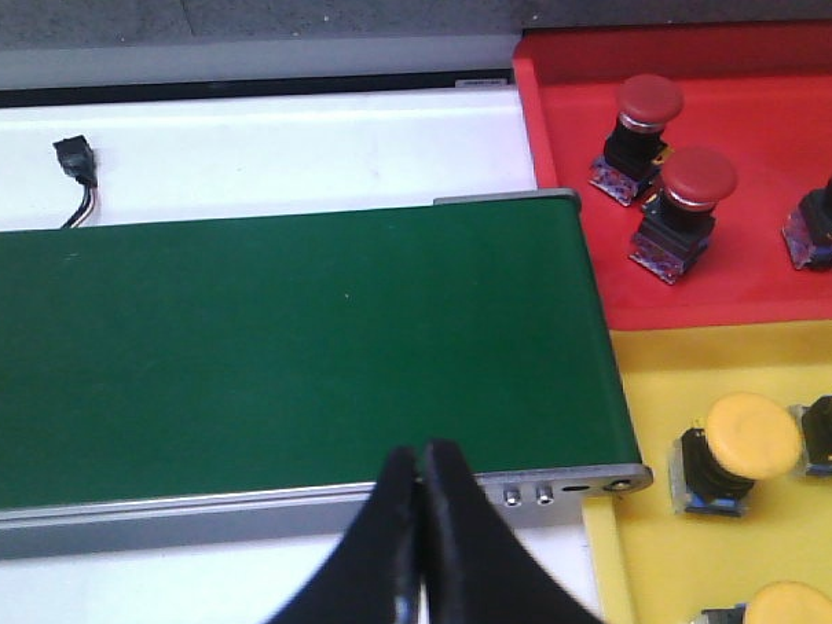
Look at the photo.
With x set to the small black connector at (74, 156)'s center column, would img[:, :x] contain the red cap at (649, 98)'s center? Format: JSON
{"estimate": "no"}
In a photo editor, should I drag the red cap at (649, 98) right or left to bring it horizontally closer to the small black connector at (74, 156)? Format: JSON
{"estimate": "left"}
